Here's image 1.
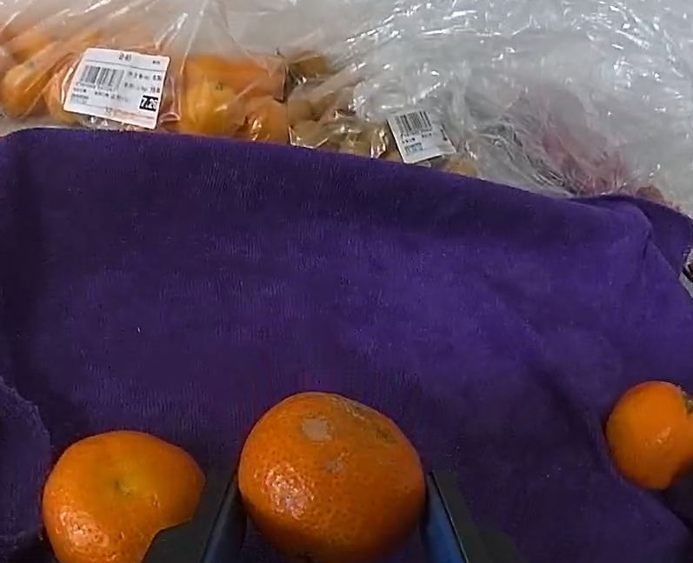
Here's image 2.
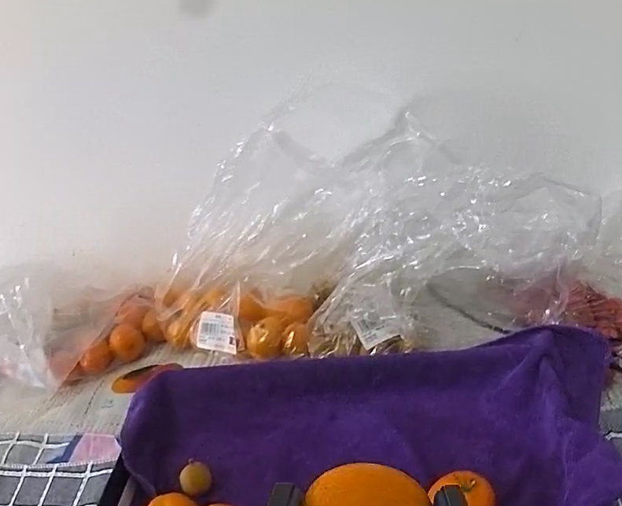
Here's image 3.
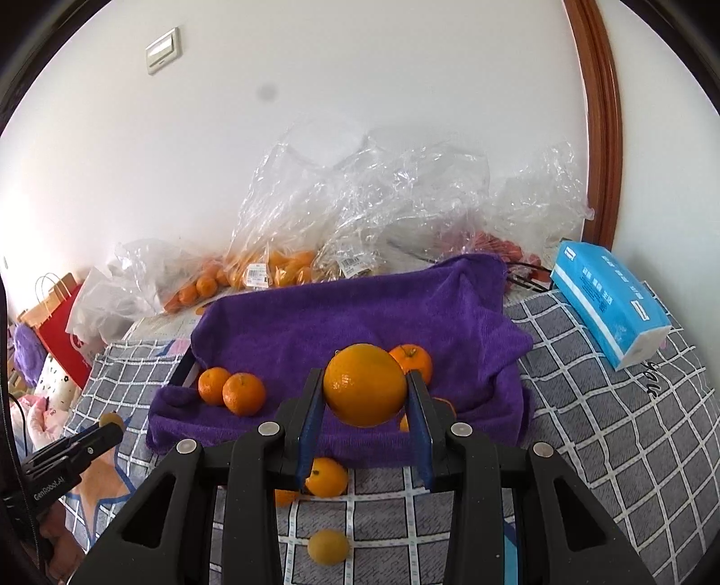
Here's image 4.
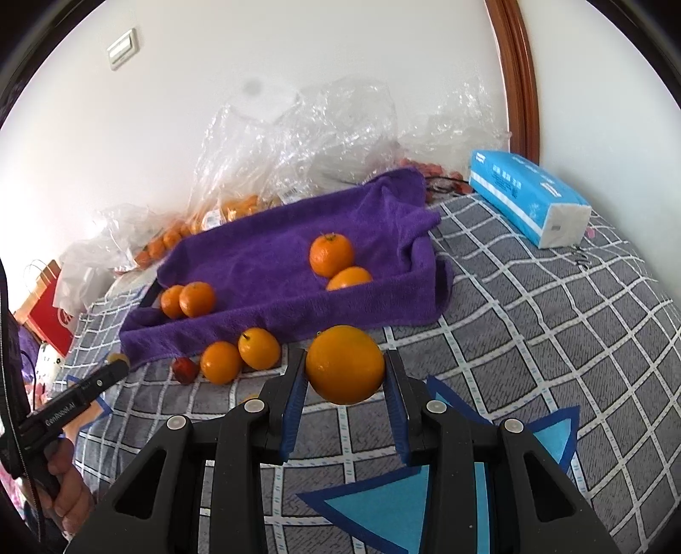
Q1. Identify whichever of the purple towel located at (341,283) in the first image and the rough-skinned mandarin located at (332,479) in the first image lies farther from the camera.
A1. the purple towel

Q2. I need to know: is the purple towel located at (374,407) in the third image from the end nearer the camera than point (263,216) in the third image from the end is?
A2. yes

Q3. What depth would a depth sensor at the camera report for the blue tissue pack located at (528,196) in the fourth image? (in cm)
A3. 20.6 centimeters

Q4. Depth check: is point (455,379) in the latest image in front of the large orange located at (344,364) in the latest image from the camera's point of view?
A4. no

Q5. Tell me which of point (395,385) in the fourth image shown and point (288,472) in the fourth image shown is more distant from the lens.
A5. point (288,472) in the fourth image shown

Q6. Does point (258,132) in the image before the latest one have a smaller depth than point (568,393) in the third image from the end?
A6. no

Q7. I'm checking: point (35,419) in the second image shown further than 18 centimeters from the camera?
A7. yes

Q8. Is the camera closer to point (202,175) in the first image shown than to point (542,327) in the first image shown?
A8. yes

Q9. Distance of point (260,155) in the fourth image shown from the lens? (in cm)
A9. 39.5 centimeters

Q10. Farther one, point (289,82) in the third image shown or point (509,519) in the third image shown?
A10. point (289,82) in the third image shown

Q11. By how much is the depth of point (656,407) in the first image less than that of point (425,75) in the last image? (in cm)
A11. 18.6 centimeters

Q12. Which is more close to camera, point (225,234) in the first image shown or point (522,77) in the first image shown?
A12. point (225,234) in the first image shown

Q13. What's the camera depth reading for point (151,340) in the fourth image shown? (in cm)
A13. 20.7 centimeters

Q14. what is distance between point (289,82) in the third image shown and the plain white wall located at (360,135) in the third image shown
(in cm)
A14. 15.7 centimeters

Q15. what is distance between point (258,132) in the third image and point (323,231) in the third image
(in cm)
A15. 22.0 centimeters

